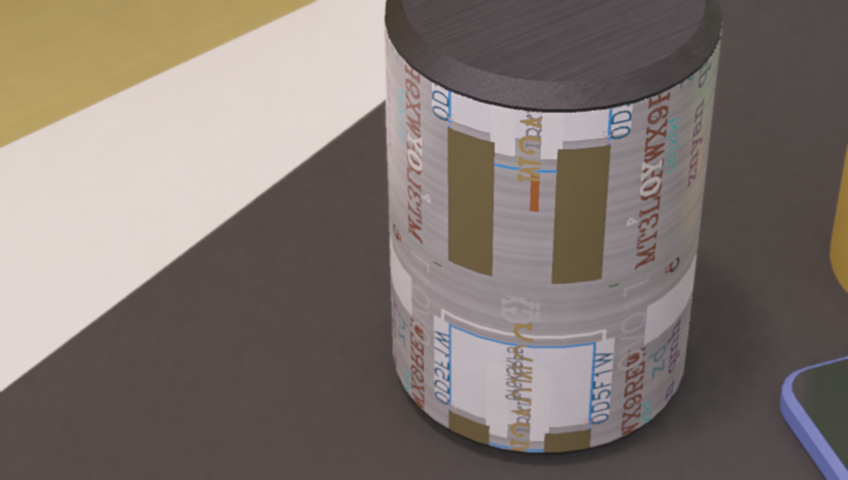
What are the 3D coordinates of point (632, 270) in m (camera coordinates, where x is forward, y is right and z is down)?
(0.409, 0.046, 0.007)

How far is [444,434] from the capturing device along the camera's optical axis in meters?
0.45

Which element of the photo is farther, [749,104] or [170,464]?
[749,104]

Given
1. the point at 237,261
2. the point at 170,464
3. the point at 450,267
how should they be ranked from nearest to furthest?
the point at 450,267 → the point at 170,464 → the point at 237,261

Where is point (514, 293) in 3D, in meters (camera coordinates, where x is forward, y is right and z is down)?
(0.409, 0.020, 0.012)

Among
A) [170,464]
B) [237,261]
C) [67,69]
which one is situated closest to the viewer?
[170,464]

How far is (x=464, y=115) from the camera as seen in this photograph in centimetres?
38.3

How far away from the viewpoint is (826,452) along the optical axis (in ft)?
1.43

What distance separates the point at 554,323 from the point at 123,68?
0.20m

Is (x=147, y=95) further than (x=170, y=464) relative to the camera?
Yes

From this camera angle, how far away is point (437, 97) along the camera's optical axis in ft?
1.27

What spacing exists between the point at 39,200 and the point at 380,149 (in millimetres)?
99

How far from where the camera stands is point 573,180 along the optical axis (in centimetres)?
38.7

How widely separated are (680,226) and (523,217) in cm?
4.1

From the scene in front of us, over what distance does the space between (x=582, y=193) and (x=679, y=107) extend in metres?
0.03

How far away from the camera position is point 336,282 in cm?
49.6

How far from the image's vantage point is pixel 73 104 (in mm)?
553

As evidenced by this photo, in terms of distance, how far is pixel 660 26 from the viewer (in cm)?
39.1

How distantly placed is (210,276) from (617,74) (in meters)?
0.16

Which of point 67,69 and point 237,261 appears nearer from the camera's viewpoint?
point 237,261

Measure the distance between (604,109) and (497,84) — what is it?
2.3cm

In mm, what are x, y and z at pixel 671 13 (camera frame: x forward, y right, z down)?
(395, 53, -49)

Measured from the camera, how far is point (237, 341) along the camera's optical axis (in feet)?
1.57
